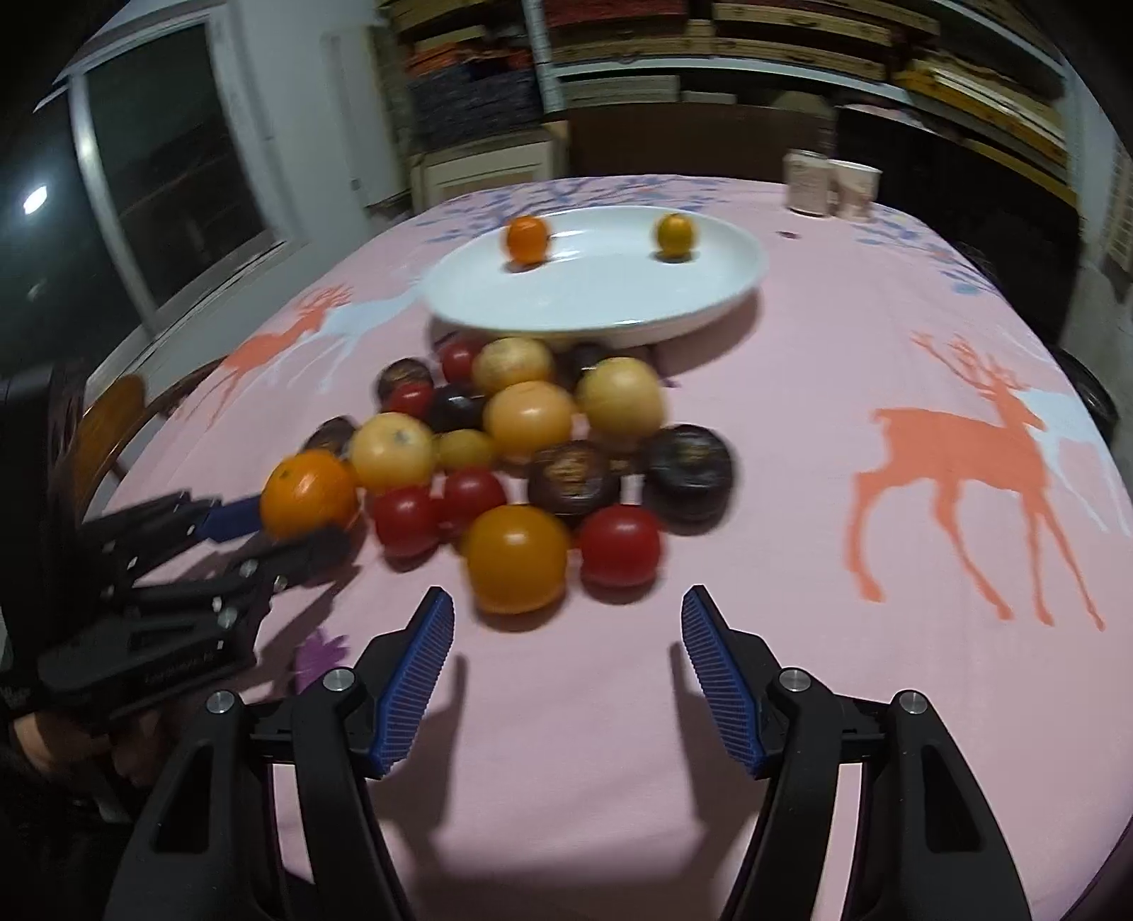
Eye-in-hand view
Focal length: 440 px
The answer for where the red tomato at (619, 538) is vertically in the image relative to the white oval plate at (603, 285) is down.
Pushing the red tomato at (619, 538) to the white oval plate at (603, 285) moves it, in depth from the camera, farther
